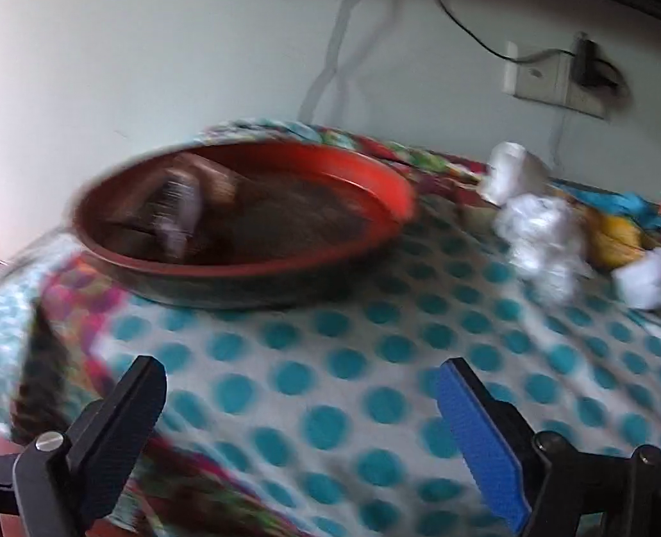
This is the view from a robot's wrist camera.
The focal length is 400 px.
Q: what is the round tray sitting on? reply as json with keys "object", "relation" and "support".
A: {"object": "round red tray", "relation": "on", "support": "polka dot cloth"}
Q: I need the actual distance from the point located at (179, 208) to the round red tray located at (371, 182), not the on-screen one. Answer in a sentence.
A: As the crow flies, the point located at (179, 208) to the round red tray located at (371, 182) is 221 millimeters.
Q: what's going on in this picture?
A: a gripper with two open jaws is in front of a cloth-covered surface holding a big round tray and a pile of crumpled plastic, with a wall outlet behind.
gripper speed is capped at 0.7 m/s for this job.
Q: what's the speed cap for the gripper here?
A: 0.7 m/s
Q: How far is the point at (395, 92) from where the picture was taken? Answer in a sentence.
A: In camera coordinates, the point at (395, 92) has a depth of 566 millimeters.
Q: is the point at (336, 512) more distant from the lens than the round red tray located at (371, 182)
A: No.
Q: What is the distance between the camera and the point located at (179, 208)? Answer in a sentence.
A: The picture puts the point located at (179, 208) at a depth of 296 millimeters.
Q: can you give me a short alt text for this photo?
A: a robot gripper faces a round red tray and some crumpled wrappers on a polka dot cloth.
